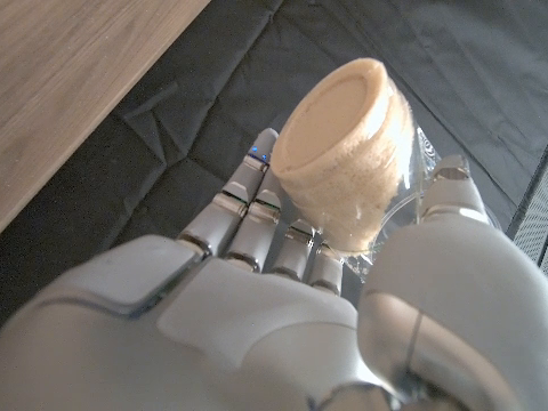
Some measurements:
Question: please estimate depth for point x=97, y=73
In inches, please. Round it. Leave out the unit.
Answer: 13

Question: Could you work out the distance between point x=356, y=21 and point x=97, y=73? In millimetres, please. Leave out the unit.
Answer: 457

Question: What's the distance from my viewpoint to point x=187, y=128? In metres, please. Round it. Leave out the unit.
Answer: 0.45

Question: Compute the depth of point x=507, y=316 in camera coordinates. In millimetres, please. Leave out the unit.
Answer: 39

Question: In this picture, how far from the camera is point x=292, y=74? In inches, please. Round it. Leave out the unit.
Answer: 19

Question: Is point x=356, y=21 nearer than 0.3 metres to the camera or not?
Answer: no

